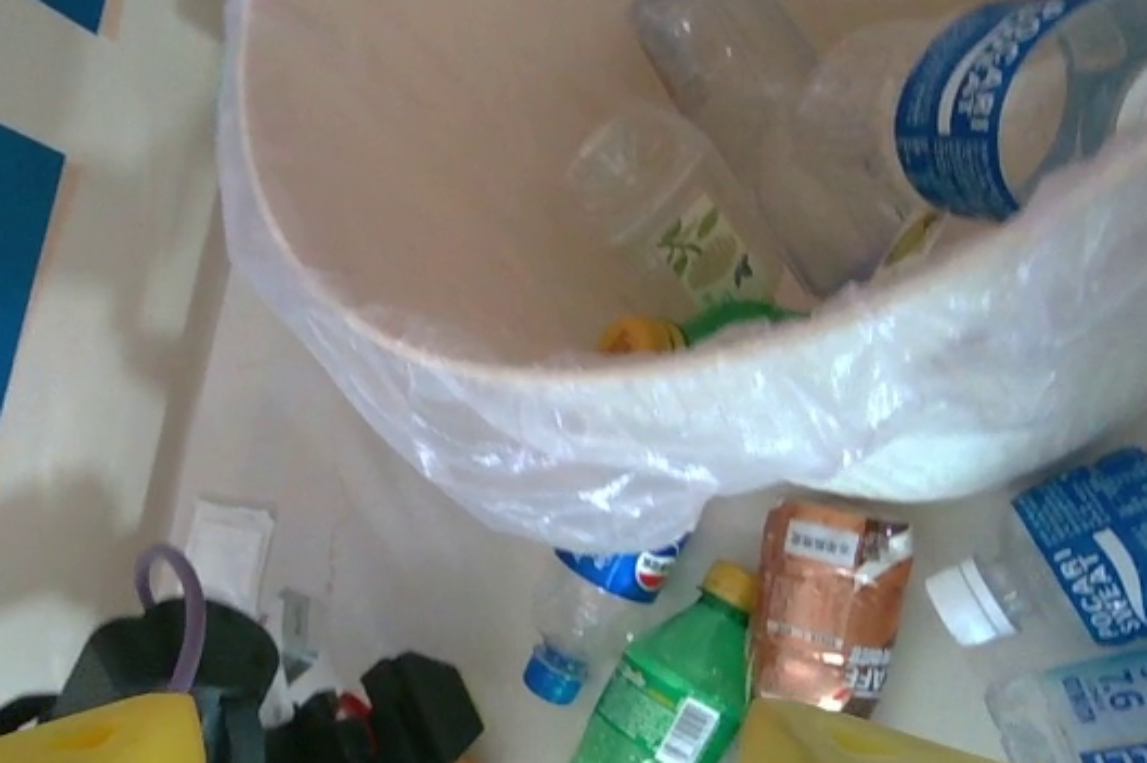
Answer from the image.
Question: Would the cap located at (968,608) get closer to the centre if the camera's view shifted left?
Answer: No

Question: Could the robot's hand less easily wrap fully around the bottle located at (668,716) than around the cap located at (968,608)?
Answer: Yes

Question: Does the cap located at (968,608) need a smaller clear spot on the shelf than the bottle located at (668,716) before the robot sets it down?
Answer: Yes

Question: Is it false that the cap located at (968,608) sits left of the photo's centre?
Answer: Yes

